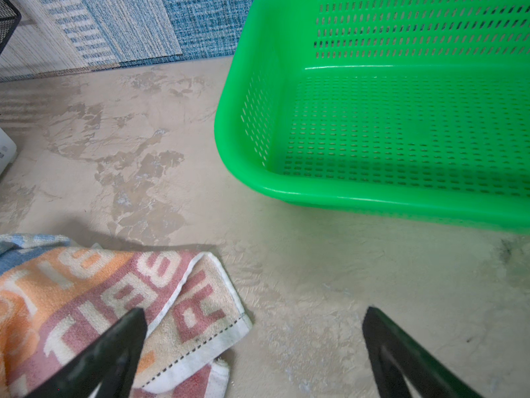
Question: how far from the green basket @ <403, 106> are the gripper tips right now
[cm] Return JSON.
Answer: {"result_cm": 28.6}

